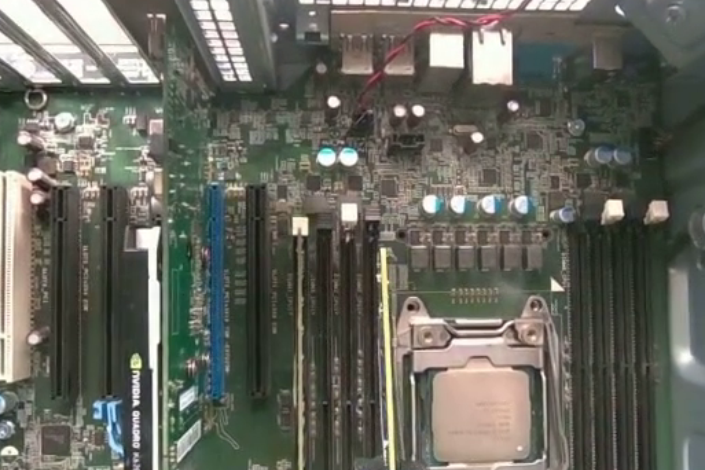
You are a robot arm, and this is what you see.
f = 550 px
1. how wide the square silver CPU socket is, in metres?
0.044
2. Estimate the distance between the camera and the square silver CPU socket. Measure in metres.
0.236
3. Quick check: how far is the square silver CPU socket at pixel (x=483, y=408) from the motherboard at pixel (x=173, y=267), in metres?
0.143
